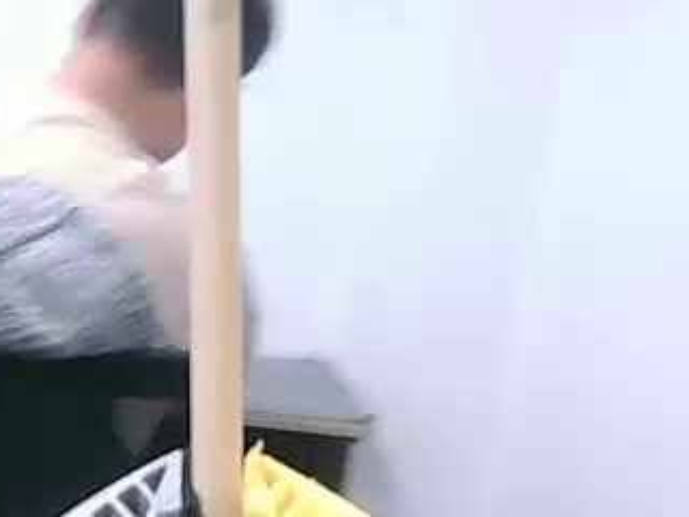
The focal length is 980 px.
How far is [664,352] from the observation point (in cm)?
125.1

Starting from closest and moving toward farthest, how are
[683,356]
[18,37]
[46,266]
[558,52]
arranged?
[46,266], [683,356], [558,52], [18,37]

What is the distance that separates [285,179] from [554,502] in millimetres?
757

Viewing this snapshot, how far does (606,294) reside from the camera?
1379mm

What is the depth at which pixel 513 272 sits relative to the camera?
5.262 feet

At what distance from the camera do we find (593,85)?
4.824 feet

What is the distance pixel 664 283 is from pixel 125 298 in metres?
0.837

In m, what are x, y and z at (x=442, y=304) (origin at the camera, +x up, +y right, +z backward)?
(-0.081, 0.170, -1.722)

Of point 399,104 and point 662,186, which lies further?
point 399,104

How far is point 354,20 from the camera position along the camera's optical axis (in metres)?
1.810

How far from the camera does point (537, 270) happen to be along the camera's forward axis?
154.3 cm

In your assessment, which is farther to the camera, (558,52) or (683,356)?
(558,52)

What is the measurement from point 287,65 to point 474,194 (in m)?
0.430

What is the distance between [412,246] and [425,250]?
0.090ft

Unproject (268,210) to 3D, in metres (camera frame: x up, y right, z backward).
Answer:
(0.090, -0.142, -1.822)

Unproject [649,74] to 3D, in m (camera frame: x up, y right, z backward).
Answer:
(0.243, 0.402, -1.356)

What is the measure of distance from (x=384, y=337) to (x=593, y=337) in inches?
19.96

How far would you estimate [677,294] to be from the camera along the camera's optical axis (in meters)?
1.245

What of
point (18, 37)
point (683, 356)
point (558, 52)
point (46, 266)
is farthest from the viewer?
point (18, 37)

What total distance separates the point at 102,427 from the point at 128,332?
78 mm

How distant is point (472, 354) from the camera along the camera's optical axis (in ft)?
5.474

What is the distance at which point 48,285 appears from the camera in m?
0.596

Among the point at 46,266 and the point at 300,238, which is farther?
the point at 300,238
